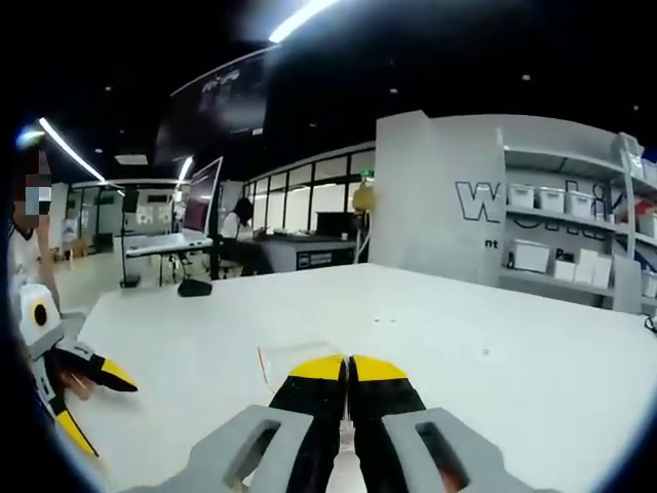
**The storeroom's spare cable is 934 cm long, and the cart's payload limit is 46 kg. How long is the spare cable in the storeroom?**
The spare cable is 934 cm long.

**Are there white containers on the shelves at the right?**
Yes

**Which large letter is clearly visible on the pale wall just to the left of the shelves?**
The letter W

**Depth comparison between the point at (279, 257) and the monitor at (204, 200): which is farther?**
point at (279, 257)

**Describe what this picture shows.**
A gripper with yellow-tipped black jaws is held over a mostly bare white table, with another gripper at the left and a room with shelves, screens and a seated person in the background.

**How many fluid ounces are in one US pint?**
16 fluid ounces

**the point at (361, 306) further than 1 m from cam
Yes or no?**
no

